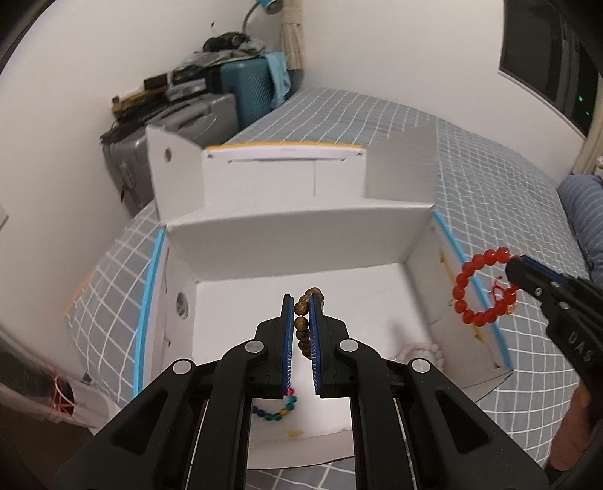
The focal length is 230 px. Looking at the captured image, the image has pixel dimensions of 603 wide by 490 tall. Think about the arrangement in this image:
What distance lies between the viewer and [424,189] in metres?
0.280

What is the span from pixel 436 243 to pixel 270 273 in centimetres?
22.8

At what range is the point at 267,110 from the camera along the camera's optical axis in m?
0.844

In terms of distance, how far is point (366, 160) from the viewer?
463mm

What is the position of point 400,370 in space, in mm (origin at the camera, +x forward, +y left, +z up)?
(69, -36, -44)

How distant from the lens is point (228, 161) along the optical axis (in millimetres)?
419

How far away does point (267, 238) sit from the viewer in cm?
26.3

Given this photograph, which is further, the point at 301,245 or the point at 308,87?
the point at 308,87

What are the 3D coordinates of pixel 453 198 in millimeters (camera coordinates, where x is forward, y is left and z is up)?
(509, -409, 132)

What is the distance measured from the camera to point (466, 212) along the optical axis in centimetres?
47.2

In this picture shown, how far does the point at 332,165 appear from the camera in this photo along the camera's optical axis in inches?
17.92

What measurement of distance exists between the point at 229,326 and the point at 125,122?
2.125 feet

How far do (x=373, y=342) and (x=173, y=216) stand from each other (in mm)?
292

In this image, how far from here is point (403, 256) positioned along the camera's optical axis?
33.5 cm

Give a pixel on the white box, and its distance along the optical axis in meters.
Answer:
[286,241], 0.274 meters

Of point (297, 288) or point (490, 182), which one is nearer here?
point (297, 288)

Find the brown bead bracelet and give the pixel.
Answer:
(303, 324)

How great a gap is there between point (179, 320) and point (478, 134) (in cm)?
132.9

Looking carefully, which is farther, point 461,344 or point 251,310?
point 251,310
